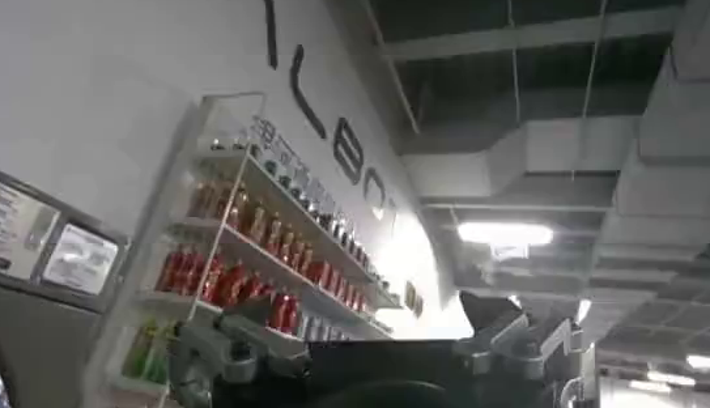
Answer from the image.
1. Depth check: is the spot at pixel (340, 20) in front of the spot at pixel (575, 145) from the camera's point of view? (yes/no)
yes
2. Depth check: is the spot at pixel (280, 107) in front of the spot at pixel (175, 124) from the camera's point of view? (yes/no)
no
3. Depth check: is the spot at pixel (447, 71) in front of the spot at pixel (443, 16) from the camera's point of view? (yes/no)
no
